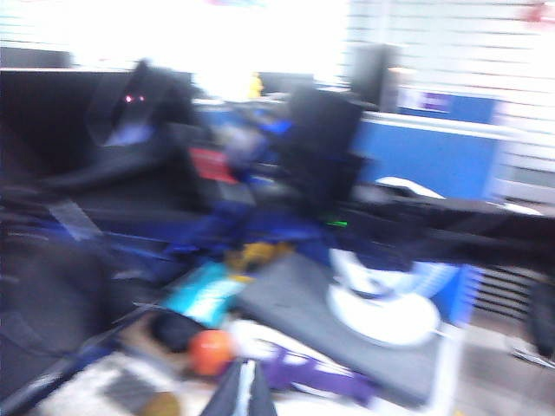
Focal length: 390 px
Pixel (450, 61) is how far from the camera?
202.6 cm
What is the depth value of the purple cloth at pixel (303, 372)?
68.0 cm
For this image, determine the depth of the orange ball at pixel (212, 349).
69.6 cm
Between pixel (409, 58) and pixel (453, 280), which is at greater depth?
Pixel (409, 58)
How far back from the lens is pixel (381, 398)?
70.6 cm
